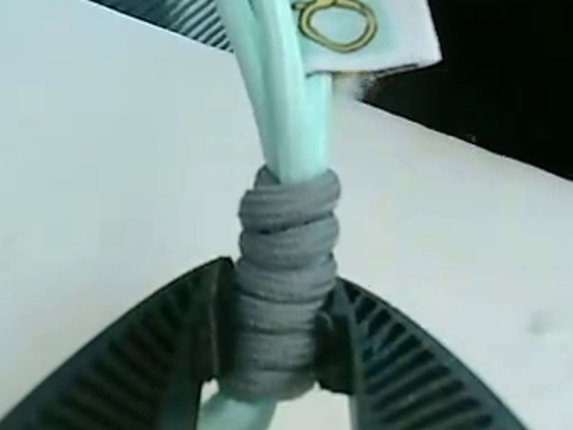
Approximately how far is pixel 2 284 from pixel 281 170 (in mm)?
306

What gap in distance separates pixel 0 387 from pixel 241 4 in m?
0.290

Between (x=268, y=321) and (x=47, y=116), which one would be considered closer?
(x=268, y=321)

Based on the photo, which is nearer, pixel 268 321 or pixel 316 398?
pixel 268 321

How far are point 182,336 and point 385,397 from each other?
32 millimetres

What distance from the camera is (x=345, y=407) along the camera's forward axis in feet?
1.159

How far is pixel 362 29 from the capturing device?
0.126 metres

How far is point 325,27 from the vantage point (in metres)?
0.127

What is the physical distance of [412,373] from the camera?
0.107 metres

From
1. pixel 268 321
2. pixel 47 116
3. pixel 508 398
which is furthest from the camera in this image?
pixel 47 116

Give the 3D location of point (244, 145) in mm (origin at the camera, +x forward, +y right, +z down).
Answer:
(452, -25, -42)

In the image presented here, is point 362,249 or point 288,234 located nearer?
point 288,234

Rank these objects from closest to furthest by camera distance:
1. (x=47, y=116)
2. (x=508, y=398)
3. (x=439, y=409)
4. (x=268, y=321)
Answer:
(x=439, y=409)
(x=268, y=321)
(x=508, y=398)
(x=47, y=116)

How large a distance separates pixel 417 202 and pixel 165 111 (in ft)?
0.546

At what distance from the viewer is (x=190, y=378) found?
0.109 m

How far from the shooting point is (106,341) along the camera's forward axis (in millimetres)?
112

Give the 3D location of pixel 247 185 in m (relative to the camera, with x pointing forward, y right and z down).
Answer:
(0.433, -0.022, -0.017)

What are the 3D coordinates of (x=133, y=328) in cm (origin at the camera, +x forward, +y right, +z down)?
(11.6, -2.3, 1.7)

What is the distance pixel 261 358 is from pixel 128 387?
0.032 m

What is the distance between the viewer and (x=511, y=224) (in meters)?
0.413

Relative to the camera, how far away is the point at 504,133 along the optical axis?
1.737 feet

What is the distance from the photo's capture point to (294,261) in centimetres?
12.6
